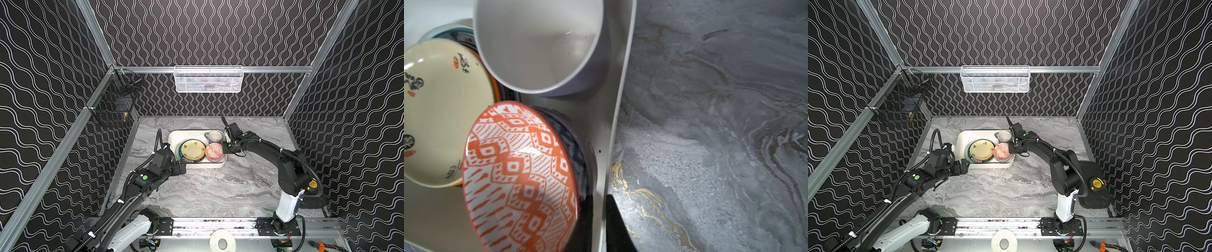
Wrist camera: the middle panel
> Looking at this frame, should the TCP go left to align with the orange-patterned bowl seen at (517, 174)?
yes
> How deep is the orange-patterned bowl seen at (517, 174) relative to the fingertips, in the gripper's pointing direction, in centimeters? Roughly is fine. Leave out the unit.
4
